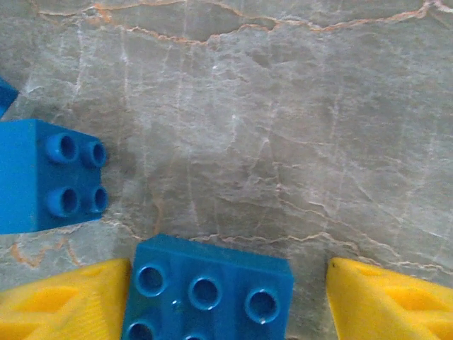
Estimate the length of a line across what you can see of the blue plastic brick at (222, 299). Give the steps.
True size ≈ 4.4 cm
Edges: (130, 285), (288, 310)
Apparent size = √((288 − 130)² + (310 − 285)²) = 160 px
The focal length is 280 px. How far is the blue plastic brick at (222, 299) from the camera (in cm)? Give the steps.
Distance = focal length × true size / apparent size = 280 × 4.4 / 160 = 7.7 cm
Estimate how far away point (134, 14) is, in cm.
10.9
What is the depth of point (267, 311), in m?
0.072
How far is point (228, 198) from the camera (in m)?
0.100
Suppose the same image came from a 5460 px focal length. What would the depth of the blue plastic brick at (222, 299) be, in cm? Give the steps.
Distance = focal length × true size / apparent size = 5460 × 4.4 / 160 = 150.2 cm
